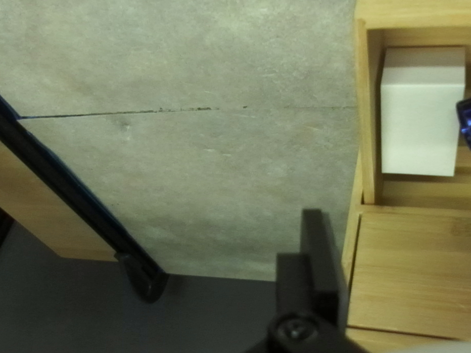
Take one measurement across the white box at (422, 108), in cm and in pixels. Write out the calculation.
Actual size ≈ 7.0 cm
Opposite edges: (422, 47), (422, 174)
Size in the image = 174 - 47 = 127 px
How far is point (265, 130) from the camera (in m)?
0.41
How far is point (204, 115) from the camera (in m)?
0.41
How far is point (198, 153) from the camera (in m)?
0.46
